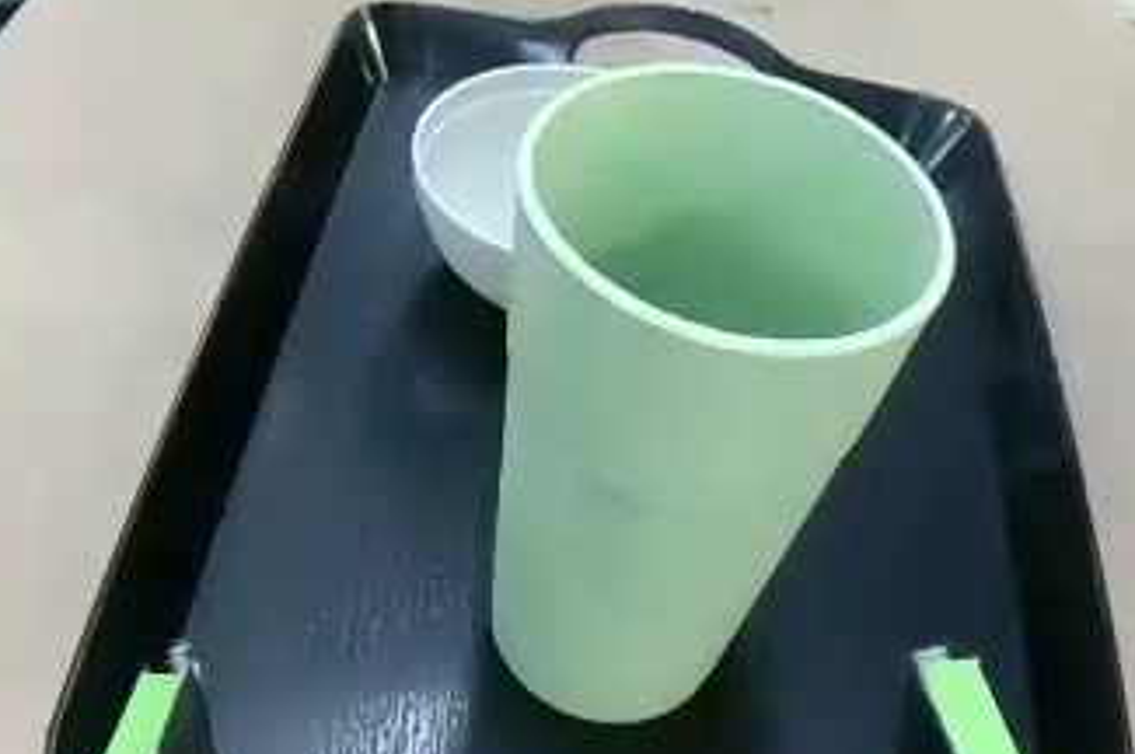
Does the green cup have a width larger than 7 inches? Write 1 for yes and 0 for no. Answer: 0
